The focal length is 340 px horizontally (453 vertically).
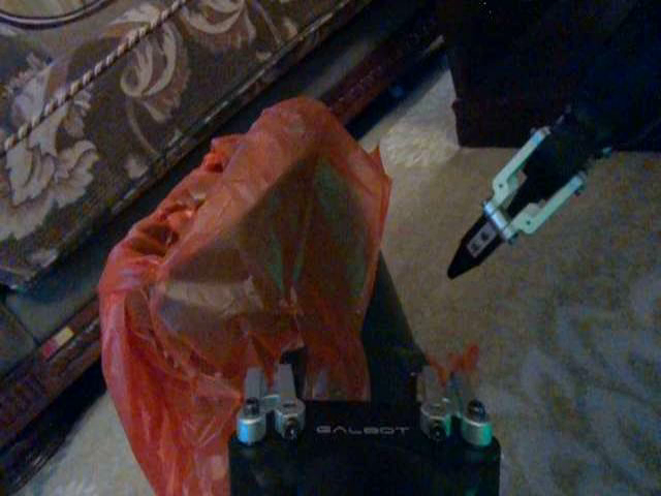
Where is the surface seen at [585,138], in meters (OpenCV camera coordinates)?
(0.160, -0.054, 0.215)

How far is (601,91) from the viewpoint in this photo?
211 millimetres

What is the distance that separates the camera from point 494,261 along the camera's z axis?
46.5 cm

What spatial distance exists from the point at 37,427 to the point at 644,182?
3.665 ft

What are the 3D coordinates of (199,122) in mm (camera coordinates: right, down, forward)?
(-279, -199, 688)

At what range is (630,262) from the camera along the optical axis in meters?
0.37

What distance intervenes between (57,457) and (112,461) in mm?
221

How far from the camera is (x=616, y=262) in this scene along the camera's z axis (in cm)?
37.5

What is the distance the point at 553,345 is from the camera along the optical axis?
13.81 inches

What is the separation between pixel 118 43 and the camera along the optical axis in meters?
0.63

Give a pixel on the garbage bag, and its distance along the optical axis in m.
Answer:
(259, 238), 0.212 m

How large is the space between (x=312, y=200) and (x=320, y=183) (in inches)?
0.45

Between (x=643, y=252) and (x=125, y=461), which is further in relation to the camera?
(x=125, y=461)

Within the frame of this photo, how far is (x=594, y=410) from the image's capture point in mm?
296

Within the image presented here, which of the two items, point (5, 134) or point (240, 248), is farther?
point (5, 134)

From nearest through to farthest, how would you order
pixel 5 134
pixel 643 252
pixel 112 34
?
pixel 643 252 < pixel 5 134 < pixel 112 34

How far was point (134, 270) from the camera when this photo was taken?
247 mm

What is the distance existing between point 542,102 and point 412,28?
1.868ft
